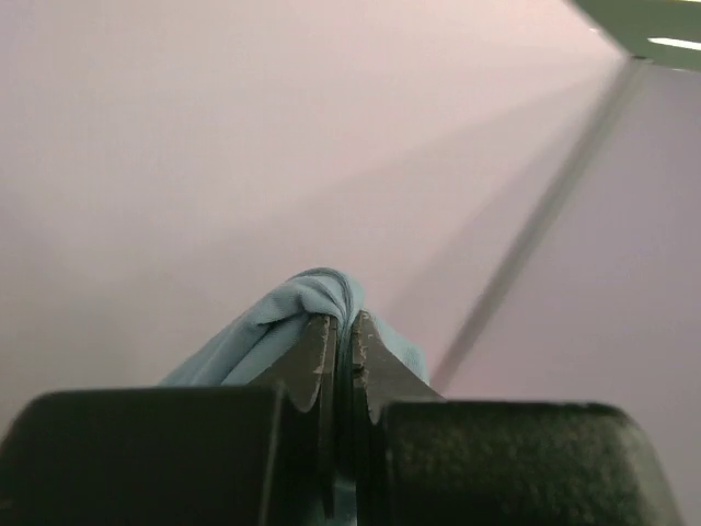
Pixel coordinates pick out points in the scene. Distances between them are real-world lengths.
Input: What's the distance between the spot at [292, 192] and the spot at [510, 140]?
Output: 39.1 cm.
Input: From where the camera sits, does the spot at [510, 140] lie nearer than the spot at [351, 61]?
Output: No.
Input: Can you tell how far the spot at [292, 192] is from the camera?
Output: 59.0 cm.
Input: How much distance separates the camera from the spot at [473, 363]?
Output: 104.2 cm.
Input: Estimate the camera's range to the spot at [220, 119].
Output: 49.3 cm.
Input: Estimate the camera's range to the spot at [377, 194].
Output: 65.8 cm.
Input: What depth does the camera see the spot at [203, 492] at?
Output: 3.5 cm.
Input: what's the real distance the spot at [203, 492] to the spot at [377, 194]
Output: 63.9 cm.
